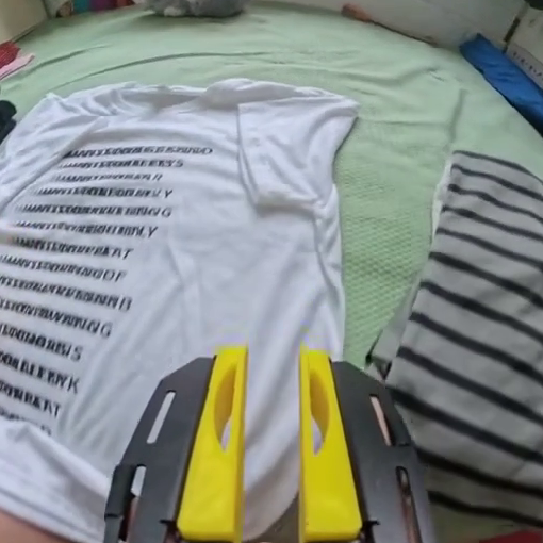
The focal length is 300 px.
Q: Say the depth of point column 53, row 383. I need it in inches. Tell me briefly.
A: Its depth is about 7.6 inches.
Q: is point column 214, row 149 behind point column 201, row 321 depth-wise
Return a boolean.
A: True
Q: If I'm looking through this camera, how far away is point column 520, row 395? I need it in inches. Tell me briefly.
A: Roughly 7.0 inches.
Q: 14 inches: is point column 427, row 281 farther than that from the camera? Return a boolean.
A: False
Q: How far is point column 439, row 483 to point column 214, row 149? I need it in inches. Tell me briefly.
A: Looks like 15.6 inches.
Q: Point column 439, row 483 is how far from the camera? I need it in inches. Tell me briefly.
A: It's roughly 6.6 inches from the lens.
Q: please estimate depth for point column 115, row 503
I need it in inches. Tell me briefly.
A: Around 2.0 inches.
